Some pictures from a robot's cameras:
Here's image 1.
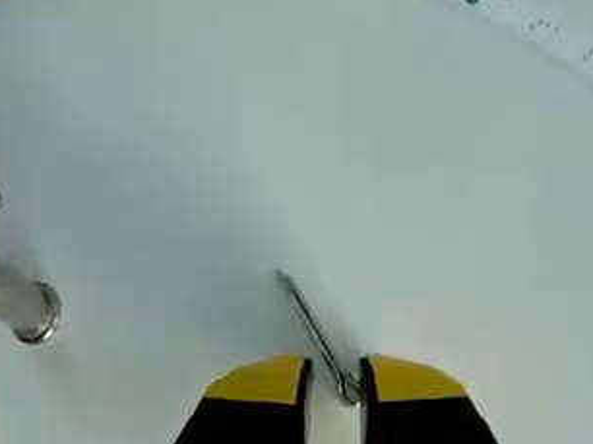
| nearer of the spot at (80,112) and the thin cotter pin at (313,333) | the thin cotter pin at (313,333) |
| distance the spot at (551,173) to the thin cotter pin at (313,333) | 12.8 cm |
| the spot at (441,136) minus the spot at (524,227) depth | 2.7 cm |
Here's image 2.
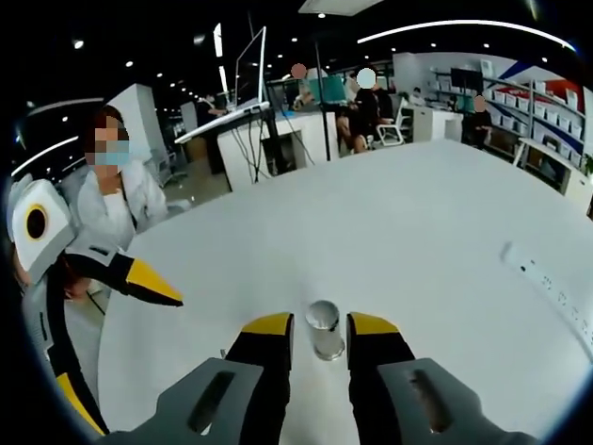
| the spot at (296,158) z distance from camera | 205.7 cm |
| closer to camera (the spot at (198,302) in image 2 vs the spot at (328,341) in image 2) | the spot at (328,341) in image 2 |
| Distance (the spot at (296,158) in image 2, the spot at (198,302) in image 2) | 201.1 cm |
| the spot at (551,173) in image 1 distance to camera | 16.3 cm |
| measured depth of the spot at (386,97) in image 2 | 168.2 cm |
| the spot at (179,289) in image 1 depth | 14.9 cm |
